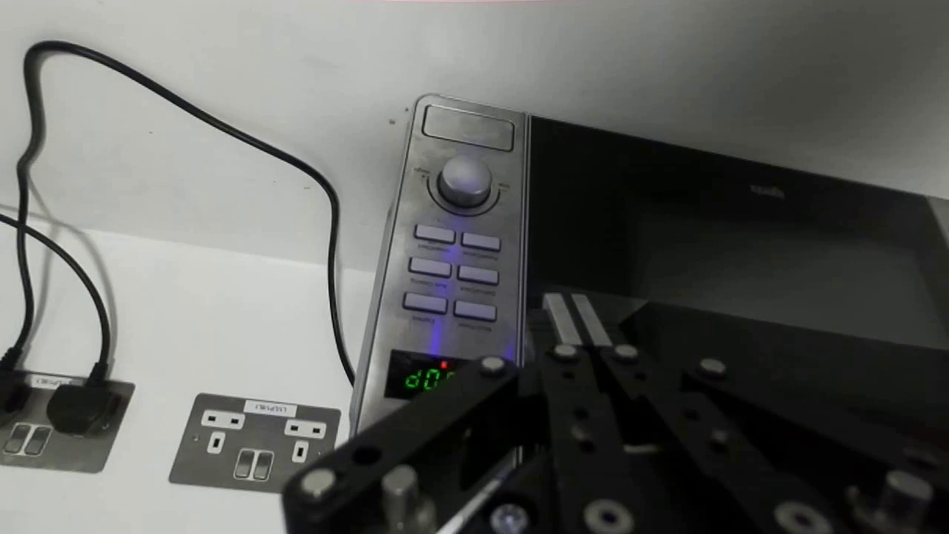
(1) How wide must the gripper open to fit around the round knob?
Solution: 3.2 centimeters
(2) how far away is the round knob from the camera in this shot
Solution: 29.6 centimeters
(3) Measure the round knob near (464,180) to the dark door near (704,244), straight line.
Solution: 16.2 centimeters
